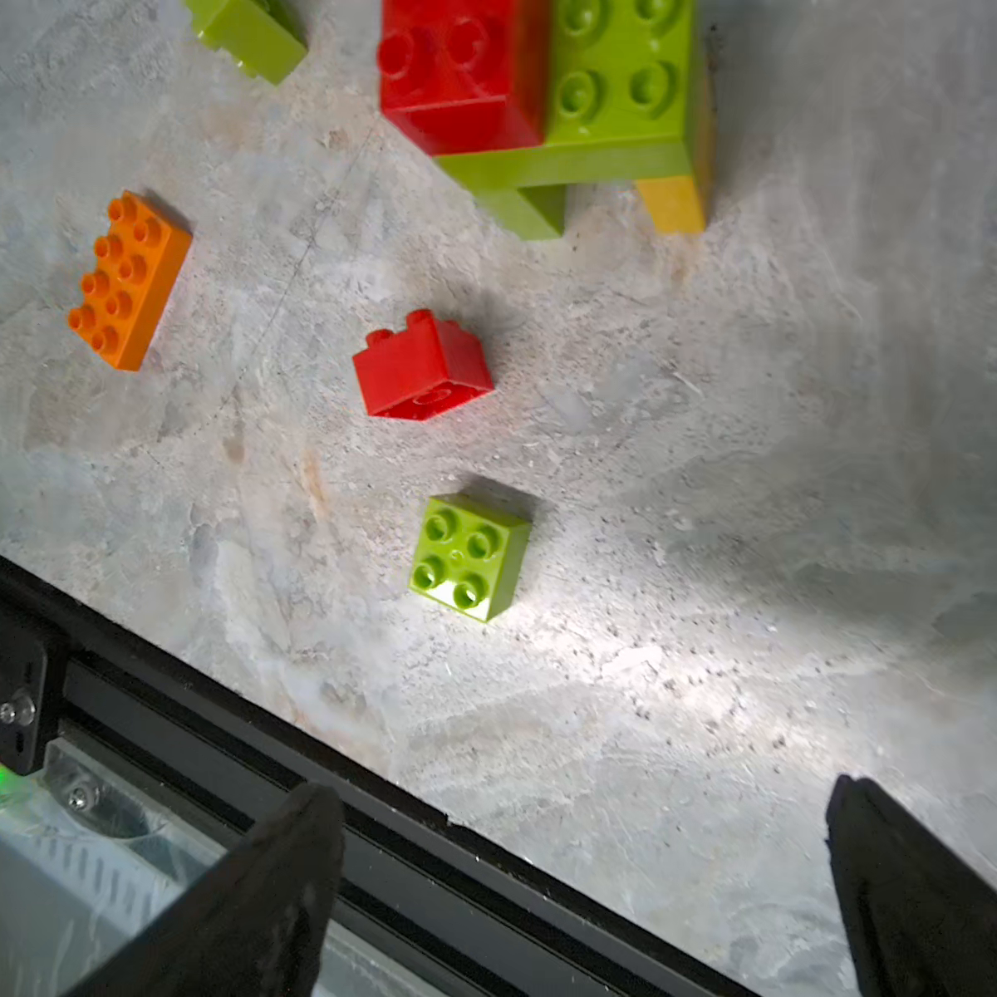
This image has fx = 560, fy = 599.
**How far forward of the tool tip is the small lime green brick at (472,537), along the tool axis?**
0.096 m.

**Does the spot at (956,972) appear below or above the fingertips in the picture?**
Below.

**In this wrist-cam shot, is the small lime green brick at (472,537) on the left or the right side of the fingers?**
Left.

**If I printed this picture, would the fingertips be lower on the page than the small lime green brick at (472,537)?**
Yes.

